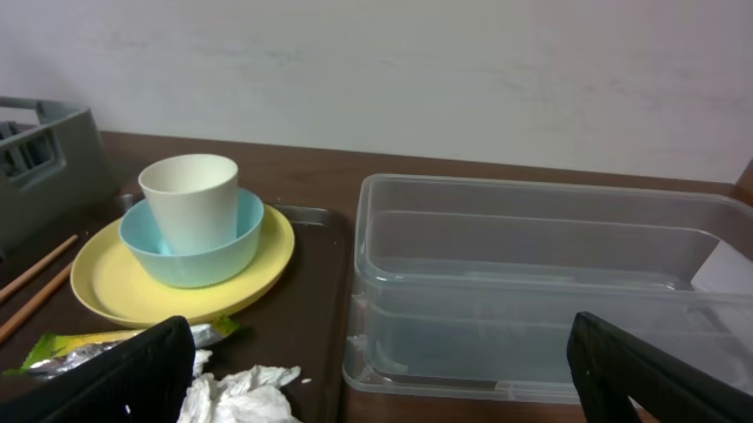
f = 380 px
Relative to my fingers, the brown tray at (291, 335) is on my left.
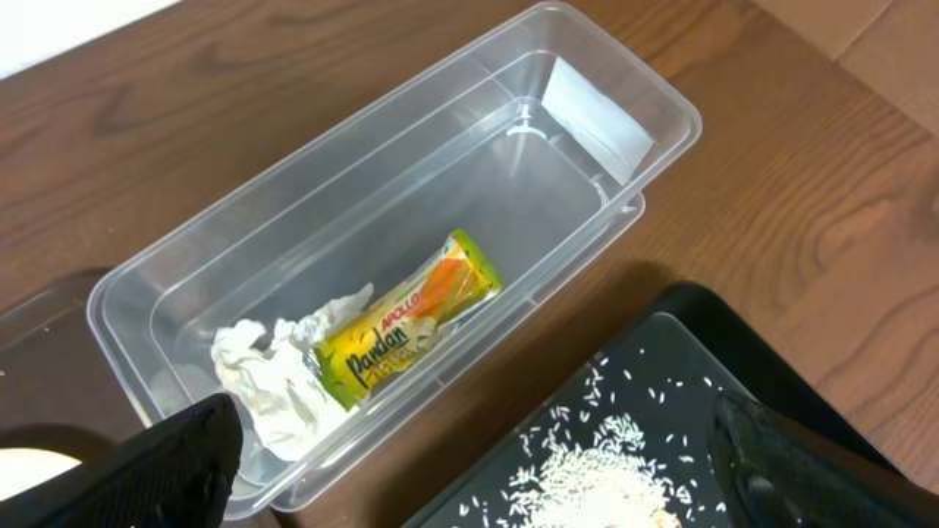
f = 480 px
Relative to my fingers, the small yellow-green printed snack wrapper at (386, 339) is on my left.
